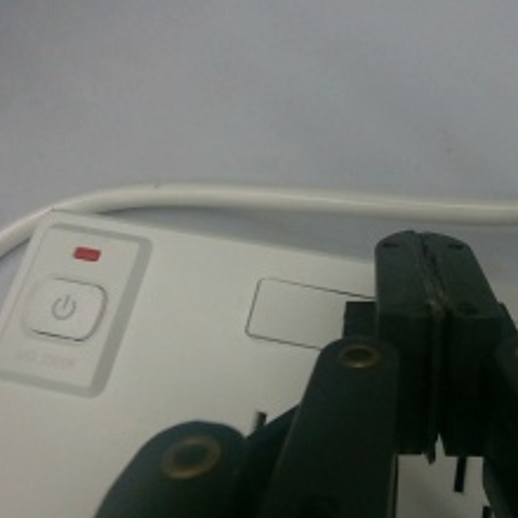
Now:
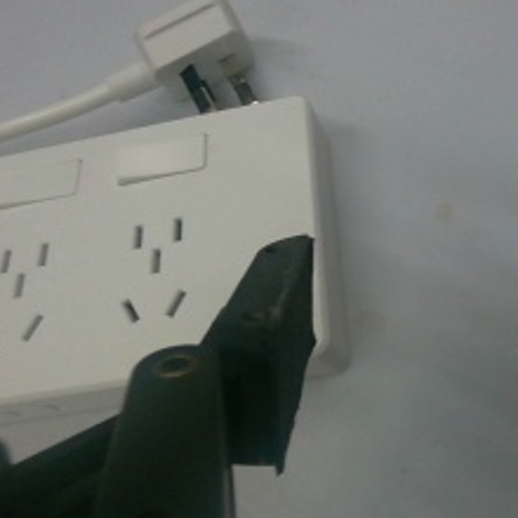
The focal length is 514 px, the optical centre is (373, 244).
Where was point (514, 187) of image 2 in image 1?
out of view
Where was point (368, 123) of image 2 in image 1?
out of view
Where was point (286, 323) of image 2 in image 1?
on the gripper
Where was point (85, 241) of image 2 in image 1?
out of view
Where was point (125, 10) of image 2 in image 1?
out of view
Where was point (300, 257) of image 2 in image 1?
on the gripper
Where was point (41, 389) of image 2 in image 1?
out of view
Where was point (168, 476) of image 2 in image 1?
on the gripper
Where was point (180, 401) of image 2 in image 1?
on the gripper
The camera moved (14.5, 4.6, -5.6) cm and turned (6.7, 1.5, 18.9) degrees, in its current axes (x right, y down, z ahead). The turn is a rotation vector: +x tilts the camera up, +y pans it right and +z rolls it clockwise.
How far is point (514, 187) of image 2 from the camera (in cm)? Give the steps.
Match in image 1: out of view, so can't triangulate
Depth by eye ≈ 16.7 cm
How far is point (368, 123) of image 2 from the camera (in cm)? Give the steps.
Match in image 1: out of view, so can't triangulate
Depth by eye ≈ 18.7 cm
